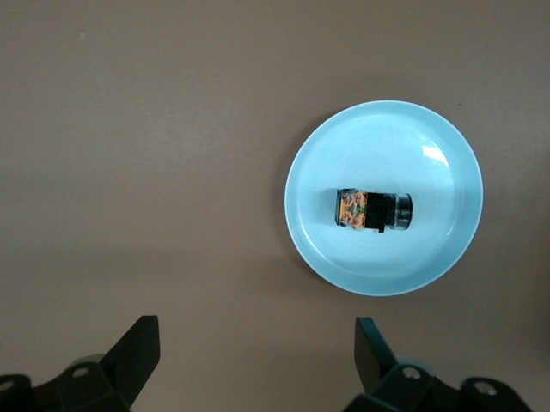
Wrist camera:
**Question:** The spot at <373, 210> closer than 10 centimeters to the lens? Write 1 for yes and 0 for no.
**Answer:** 0

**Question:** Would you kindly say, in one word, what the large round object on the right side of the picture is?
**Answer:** Plate

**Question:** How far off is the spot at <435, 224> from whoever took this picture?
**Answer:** Around 33.0 centimeters

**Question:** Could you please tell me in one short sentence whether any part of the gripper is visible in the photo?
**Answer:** Yes, its dark fingers are visible along the bottom edge.

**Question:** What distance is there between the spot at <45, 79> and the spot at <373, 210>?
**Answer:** Around 34.0 centimeters

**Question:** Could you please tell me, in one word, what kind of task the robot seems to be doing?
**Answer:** Manipulation

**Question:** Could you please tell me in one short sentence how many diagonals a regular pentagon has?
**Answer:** A regular pentagon has five diagonals.

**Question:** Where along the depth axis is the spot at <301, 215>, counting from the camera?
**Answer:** Around 33.0 centimeters

